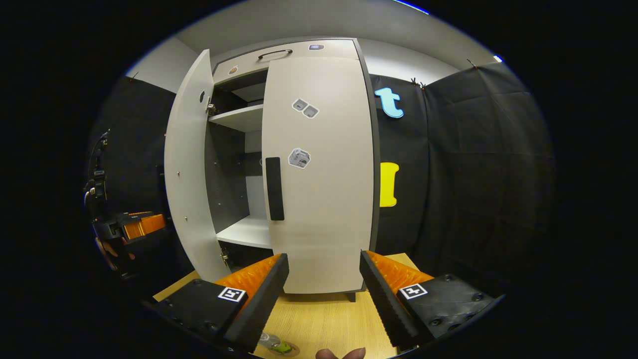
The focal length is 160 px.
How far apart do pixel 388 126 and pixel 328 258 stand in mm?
956

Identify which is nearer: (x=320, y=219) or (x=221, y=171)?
(x=320, y=219)

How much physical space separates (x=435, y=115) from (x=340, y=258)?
1185 millimetres

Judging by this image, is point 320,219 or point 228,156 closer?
point 320,219

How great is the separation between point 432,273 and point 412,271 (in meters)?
1.182

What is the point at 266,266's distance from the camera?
11.5cm

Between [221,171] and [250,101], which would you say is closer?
[221,171]

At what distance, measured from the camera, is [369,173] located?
34.8 centimetres

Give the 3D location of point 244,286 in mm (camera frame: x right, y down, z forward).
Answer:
(-51, 80, 78)

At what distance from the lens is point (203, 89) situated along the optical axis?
0.302 m

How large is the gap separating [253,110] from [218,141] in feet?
0.608

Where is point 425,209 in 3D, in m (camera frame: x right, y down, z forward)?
(0.766, 0.216, 0.963)

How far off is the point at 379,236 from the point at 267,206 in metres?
0.940

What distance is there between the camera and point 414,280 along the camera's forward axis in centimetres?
7.3

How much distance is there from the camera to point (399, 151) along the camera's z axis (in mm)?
947

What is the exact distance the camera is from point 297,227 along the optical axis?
35.9 centimetres

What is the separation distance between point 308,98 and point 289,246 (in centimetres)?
40.5

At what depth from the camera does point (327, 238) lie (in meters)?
0.366

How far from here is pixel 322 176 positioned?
1.131 ft

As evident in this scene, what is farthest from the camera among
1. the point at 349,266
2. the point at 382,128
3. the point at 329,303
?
the point at 382,128

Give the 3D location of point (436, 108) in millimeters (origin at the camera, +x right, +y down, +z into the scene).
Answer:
(837, -609, 798)

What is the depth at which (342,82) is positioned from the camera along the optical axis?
318 millimetres

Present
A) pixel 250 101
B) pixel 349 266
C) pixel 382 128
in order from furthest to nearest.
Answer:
1. pixel 382 128
2. pixel 250 101
3. pixel 349 266
